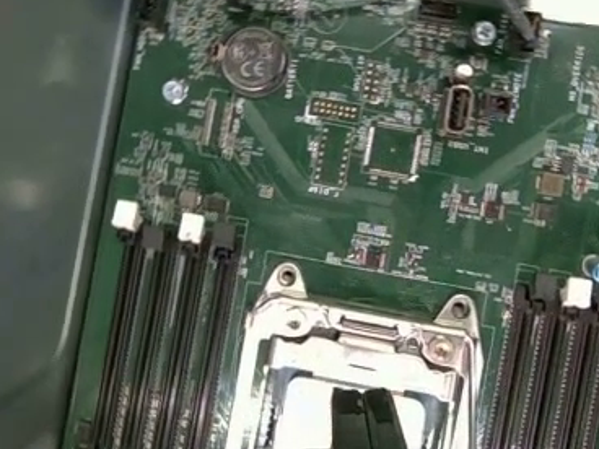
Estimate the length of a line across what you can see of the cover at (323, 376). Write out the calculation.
Real size ~ 7.5 cm
Edges: (239, 363), (474, 400)
Size in the image = sqrt((474 - 239)**2 + (400 - 363)**2) = 238 px
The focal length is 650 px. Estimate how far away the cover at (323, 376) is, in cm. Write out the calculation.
Distance from the camera = focal length * real size / size in the image = 650 * 7.5 / 238 = 20.5 cm
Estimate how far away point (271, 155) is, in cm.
20.7
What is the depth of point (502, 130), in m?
0.204
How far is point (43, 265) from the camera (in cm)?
18.0
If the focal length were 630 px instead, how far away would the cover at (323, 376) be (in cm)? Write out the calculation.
Distance from the camera = focal length * real size / size in the image = 630 * 7.5 / 238 = 19.9 cm
